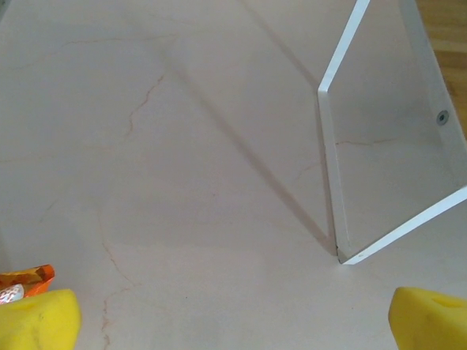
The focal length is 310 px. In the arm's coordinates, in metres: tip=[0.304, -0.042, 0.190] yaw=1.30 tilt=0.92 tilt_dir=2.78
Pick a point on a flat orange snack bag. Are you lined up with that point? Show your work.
Flat orange snack bag: pixel (11, 283)
Where the gripper would land if lowered straight down: (211, 331)
Error right in the picture ≈ -0.139 m
Error up in the picture ≈ 0.028 m
Picture right, in the arm's axes = (cos(yaw), sin(yaw)) = (cos(1.30), sin(1.30)) = (0.267, 0.964)
Picture up, in the arm's axes = (-sin(yaw), cos(yaw)) = (-0.964, 0.267)
Move = error right · picture right + error up · picture up = -0.139 · (0.267, 0.964) + 0.028 · (-0.964, 0.267) = (-0.064, -0.127) m
Target = tip + move = (0.304, -0.042) + (-0.064, -0.127) = (0.240, -0.169) m
Distance to move = √((-0.064)² + (-0.127)²) = 0.142 m
Lined up (within 0.02 m)? 0.142 ≥ 0.02, so no
